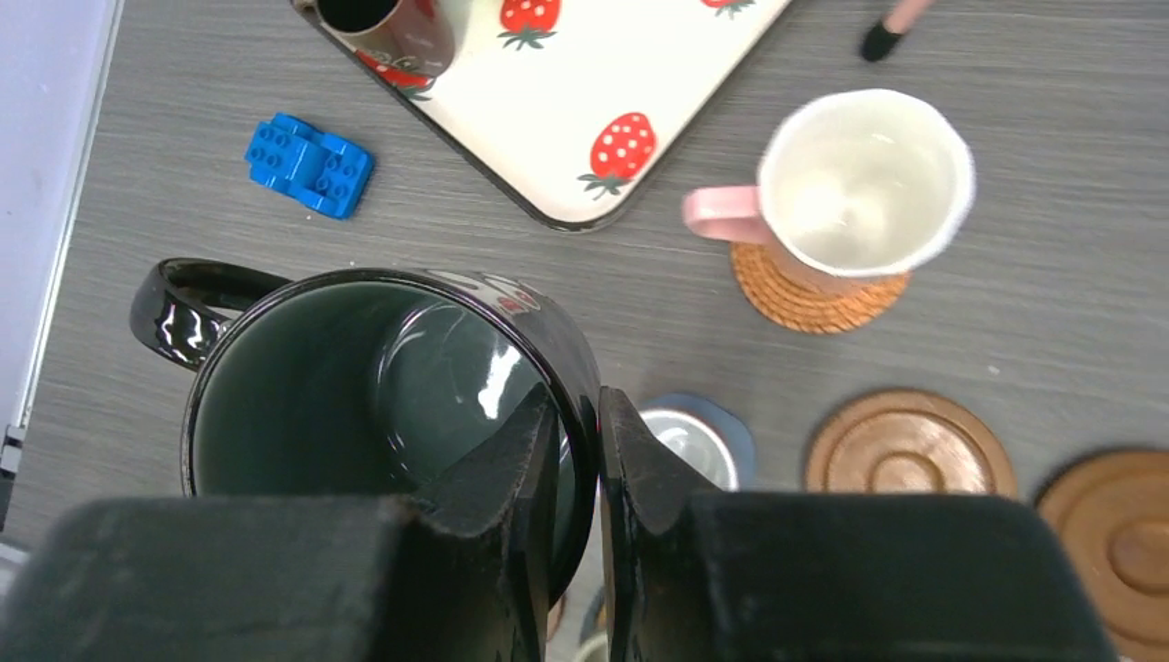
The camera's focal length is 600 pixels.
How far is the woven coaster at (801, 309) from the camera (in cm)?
34.7
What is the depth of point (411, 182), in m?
0.443
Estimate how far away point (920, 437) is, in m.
0.338
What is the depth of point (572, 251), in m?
0.408
